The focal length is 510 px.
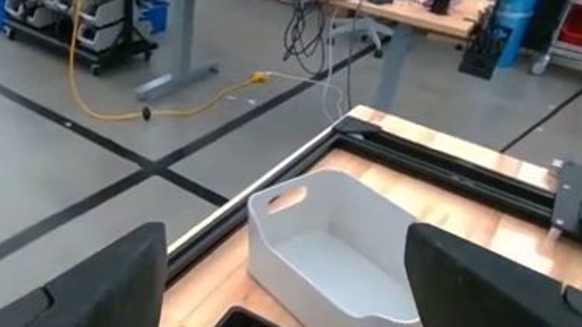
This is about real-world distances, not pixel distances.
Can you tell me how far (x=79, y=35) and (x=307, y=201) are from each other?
2.680m

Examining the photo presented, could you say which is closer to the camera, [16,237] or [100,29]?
[16,237]

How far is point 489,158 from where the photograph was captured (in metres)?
0.831

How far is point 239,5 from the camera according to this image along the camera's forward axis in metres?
4.636

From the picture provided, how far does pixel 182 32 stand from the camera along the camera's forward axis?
9.541 ft

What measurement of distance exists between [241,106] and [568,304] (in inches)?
112.01

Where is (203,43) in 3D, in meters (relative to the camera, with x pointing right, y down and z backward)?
(-0.645, -0.875, -3.682)

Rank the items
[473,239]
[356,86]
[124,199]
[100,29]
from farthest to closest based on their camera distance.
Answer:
[356,86] > [100,29] > [124,199] > [473,239]

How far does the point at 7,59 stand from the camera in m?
2.879

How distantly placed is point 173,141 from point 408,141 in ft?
5.808

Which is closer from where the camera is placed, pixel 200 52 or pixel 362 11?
pixel 362 11

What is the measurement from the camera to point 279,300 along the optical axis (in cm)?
49.7

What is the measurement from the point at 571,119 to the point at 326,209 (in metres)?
3.287

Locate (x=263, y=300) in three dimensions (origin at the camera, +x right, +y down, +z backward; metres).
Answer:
(-0.028, 0.133, -0.495)

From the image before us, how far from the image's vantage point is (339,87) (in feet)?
10.908

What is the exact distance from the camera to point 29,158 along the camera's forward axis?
82.03 inches

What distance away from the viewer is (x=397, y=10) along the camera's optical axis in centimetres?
199.6

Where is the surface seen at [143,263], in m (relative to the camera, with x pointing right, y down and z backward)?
(-0.026, 0.017, -0.087)

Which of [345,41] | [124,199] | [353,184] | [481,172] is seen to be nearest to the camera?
[353,184]

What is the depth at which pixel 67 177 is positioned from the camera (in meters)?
2.014

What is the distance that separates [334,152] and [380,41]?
3.399 metres

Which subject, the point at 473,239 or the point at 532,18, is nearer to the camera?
the point at 473,239

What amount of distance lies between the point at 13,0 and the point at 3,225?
195.8 centimetres
